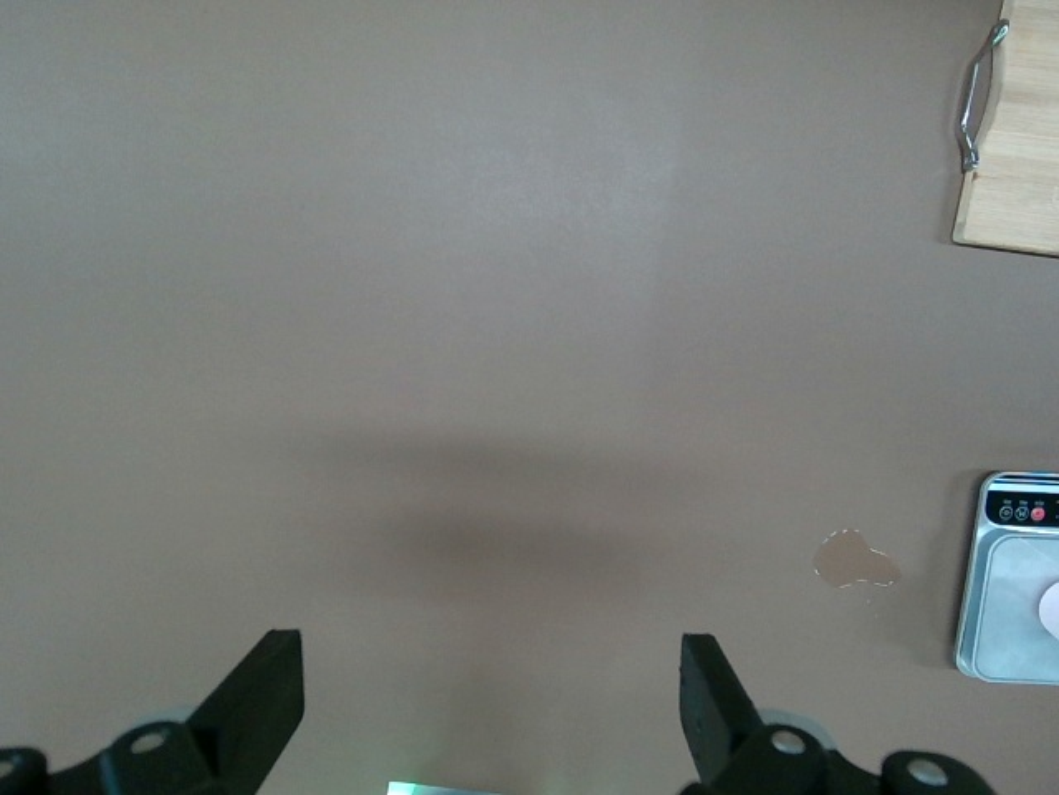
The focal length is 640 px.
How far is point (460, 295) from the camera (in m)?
0.569
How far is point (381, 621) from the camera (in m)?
0.624
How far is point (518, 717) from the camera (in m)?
0.641
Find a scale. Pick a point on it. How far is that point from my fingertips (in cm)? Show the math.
Where the fingertips would meet: at (494, 647), depth ≈ 16.4 cm
Scale: at (1003, 630), depth ≈ 58.3 cm
Ahead = object depth − fingertip depth = 58.3 − 16.4 = 41.9 cm
Right of the fingertips ≈ 44.0 cm
Down from the fingertips ≈ 14.4 cm
Straight-line distance = √(ahead² + right² + down²) = √(41.9² + 44.0² + 14.4²) = 62.4 cm
